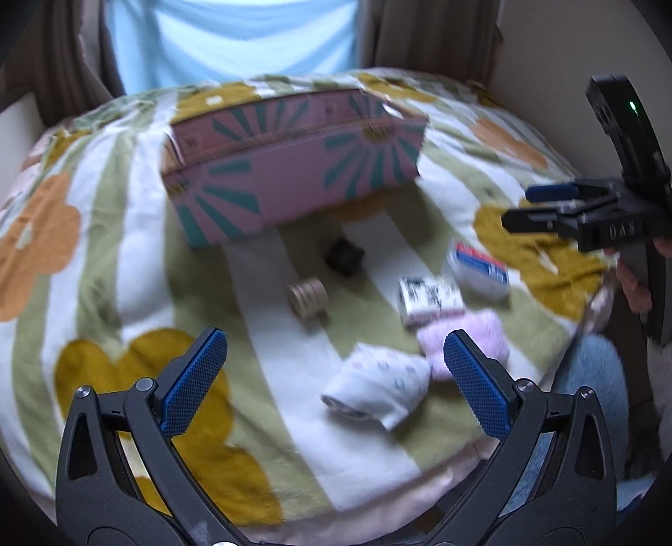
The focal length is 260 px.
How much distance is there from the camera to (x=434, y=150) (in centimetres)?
43.3

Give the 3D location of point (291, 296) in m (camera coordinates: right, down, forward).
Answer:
(-0.043, 0.037, 0.240)

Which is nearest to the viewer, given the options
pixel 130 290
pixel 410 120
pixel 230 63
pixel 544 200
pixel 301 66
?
pixel 544 200

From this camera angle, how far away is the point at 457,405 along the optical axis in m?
0.173

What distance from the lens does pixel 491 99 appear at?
824mm

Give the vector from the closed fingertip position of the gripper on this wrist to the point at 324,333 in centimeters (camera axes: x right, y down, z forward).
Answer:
(-1.2, 3.6, 10.5)

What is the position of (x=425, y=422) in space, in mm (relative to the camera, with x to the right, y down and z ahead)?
(72, 133, 169)

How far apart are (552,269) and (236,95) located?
801 mm

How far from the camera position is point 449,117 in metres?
0.581

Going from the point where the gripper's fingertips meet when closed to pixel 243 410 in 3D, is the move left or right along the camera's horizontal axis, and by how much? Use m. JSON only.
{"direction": "left", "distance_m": 0.075}

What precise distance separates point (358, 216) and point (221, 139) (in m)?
0.234

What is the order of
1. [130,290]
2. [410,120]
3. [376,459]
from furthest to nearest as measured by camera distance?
[410,120] → [130,290] → [376,459]

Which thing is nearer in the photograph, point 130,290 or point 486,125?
point 130,290

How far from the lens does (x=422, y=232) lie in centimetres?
31.8

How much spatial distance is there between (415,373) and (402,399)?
2.1 cm

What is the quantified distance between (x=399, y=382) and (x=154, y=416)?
15.4 cm

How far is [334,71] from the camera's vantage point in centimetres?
100.0

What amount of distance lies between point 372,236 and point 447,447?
0.795 feet

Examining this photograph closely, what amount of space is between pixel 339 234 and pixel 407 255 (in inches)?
3.31

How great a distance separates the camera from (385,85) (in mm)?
727

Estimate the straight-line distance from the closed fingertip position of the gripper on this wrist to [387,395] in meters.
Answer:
0.078

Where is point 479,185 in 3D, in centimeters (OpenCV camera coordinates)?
(22.8, -11.5, 36.0)

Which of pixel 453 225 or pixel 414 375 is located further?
pixel 453 225

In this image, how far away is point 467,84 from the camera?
0.874 metres

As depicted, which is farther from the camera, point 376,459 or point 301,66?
point 301,66

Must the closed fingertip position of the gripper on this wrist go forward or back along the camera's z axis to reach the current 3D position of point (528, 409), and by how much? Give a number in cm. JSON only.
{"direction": "back", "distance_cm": 7.9}

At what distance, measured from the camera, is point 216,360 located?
97 mm
